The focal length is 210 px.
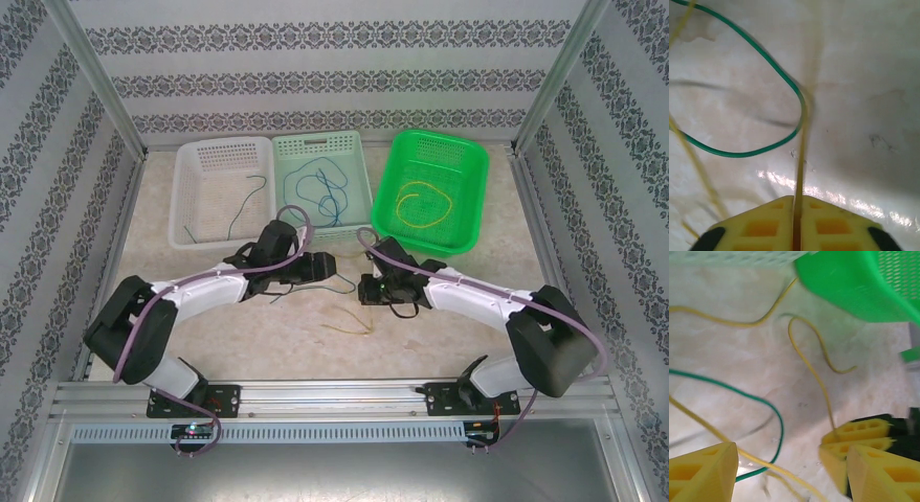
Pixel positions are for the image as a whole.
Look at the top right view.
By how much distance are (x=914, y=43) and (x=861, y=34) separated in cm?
2.7

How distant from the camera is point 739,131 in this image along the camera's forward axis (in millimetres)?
153

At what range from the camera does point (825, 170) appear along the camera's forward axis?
12.9 cm

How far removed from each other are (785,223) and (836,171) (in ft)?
0.217

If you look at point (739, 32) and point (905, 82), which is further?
point (739, 32)

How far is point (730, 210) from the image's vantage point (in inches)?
6.45

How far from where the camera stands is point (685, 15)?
0.163 m

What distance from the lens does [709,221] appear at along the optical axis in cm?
17.5

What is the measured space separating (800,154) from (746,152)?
0.141ft

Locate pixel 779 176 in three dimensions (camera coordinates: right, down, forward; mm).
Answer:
(-10, 35, 143)

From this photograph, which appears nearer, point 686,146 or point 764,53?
point 764,53

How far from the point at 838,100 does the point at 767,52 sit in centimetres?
5.7

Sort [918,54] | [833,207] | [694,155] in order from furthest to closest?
1. [694,155]
2. [918,54]
3. [833,207]

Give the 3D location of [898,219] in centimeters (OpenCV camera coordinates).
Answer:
(5.9, 5.3, 11.4)

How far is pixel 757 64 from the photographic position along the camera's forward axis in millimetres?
141

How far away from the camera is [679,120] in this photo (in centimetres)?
17.7

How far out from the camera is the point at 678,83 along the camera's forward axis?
6.82 inches

